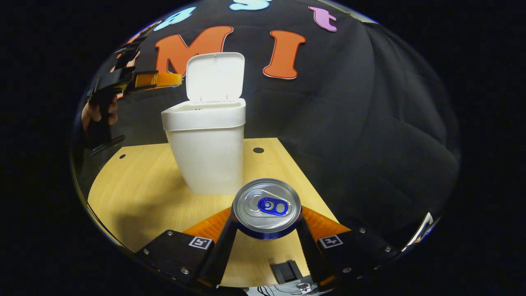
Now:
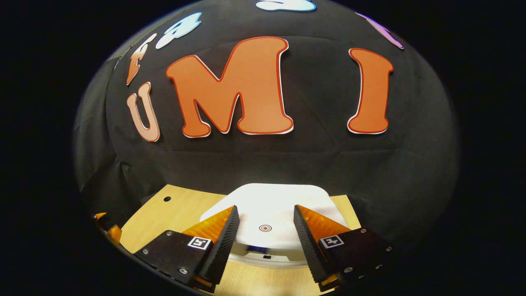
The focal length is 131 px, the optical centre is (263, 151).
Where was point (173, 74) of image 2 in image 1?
[160, 45]
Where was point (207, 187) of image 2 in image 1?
[160, 134]
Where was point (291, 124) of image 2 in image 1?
hidden
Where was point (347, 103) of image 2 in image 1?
[263, 59]
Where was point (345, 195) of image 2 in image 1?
[276, 138]
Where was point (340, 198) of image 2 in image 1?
[272, 141]
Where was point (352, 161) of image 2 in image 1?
[271, 100]
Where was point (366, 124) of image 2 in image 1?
[277, 71]
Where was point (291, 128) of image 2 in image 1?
hidden
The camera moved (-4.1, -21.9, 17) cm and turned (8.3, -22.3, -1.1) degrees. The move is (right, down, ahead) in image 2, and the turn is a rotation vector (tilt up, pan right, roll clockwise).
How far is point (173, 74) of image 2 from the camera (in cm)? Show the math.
Match in image 1: (160, 45)
Lens distortion: too large to triangulate
Depth by eye ~ 24.9 cm
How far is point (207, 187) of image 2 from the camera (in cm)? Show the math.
Match in image 1: (160, 134)
Lens distortion: too large to triangulate
Depth by eye ~ 58.5 cm
